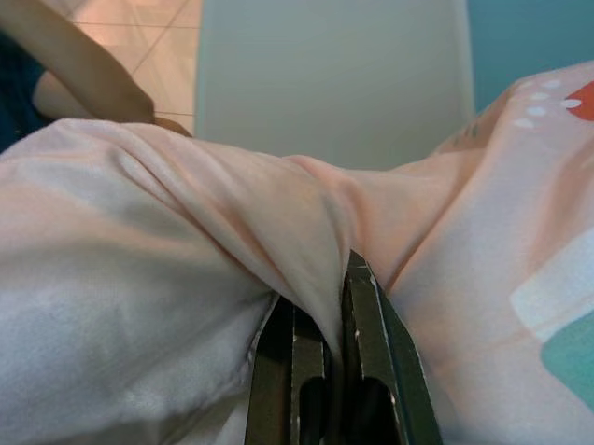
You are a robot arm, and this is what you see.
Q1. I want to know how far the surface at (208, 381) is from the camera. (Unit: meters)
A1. The camera is 0.077 m from the surface at (208, 381).

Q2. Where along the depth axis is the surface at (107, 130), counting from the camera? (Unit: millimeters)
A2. It's about 92 mm away.

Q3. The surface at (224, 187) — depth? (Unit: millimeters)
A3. 79 mm or so.

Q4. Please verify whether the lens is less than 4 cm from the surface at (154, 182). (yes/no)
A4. No.

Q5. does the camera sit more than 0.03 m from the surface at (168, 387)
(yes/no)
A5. Yes.

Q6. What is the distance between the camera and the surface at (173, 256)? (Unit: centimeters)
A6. Around 7.2 cm.

